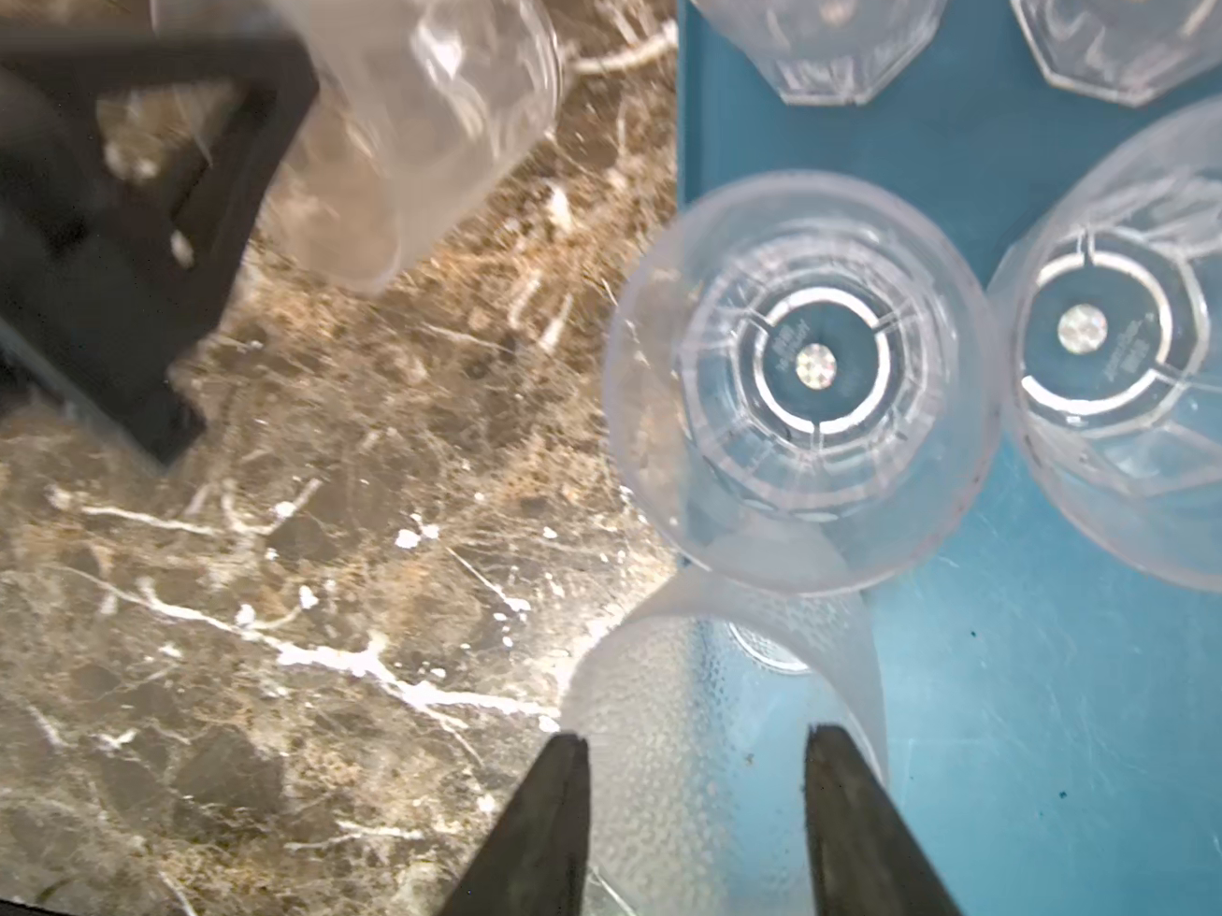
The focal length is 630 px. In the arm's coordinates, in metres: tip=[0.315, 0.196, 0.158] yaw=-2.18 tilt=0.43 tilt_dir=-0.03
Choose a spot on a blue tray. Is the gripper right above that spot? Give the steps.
Blue tray: pixel (1195, 778)
Where the gripper would land: (794, 514)
Gap right in the image ≈ 0.133 m
Gap up in the image ≈ -0.075 m
Image right, in the arm's axes = (cos(yaw), sin(yaw)) = (cos(-2.18), sin(-2.18)) = (-0.572, -0.820)
Image up, in the arm's axes = (-sin(yaw), cos(yaw)) = (0.820, -0.572)
Move = gap right × image right + gap up × image up = 0.133 × (-0.572, -0.820) + (-0.075) × (0.820, -0.572) = (-0.138, -0.066) m
New position = tip + move = (0.315, 0.196) + (-0.138, -0.066) = (0.177, 0.130) m
Length of the move = √((-0.138)² + (-0.066)²) = 0.153 m
Lined up (within 0.02 m)? 0.153 ≥ 0.02, so no
